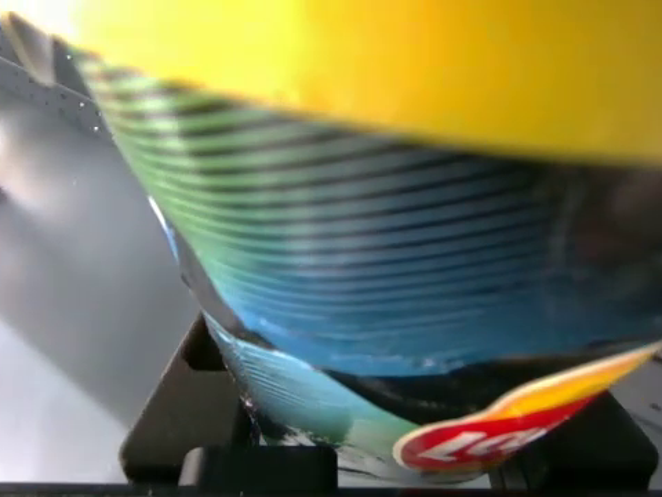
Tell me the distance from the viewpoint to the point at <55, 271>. 35.9 cm
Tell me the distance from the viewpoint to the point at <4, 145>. 47.8 cm
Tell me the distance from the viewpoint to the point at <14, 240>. 38.4 cm
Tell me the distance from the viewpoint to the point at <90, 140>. 46.8 cm
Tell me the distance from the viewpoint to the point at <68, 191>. 42.0 cm
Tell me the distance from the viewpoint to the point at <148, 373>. 29.6 cm
